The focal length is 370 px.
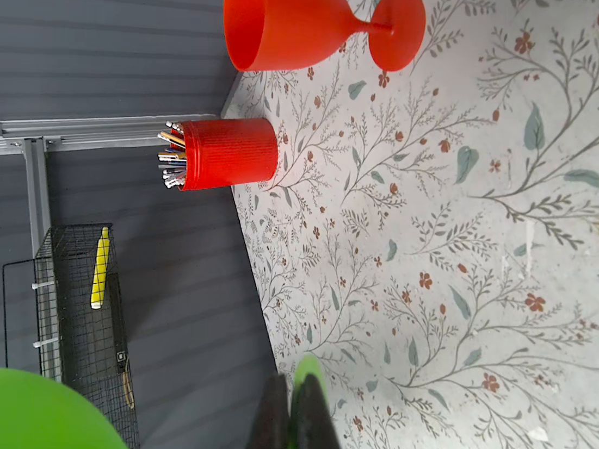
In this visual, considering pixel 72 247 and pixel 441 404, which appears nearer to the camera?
pixel 441 404

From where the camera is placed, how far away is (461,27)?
295mm

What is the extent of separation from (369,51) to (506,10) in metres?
0.15

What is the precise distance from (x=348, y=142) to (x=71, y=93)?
545 mm

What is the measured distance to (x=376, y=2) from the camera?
0.37 metres

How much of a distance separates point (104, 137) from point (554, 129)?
0.79 metres

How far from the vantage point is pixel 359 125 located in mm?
425

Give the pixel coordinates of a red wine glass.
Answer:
(287,12)

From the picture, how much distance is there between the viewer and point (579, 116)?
0.24m

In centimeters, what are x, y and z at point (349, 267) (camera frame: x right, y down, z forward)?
(6.4, 5.0, 48.9)

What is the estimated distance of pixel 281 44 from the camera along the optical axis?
26.1 centimetres

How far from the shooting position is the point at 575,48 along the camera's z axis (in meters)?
0.23

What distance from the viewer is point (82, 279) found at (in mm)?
673

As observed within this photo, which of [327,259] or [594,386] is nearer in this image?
[594,386]

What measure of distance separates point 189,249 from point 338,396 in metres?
0.41

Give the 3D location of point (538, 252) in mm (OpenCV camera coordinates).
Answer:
(178, 18, 280)

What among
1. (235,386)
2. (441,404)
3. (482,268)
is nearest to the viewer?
(482,268)

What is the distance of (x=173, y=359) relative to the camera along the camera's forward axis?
2.345ft
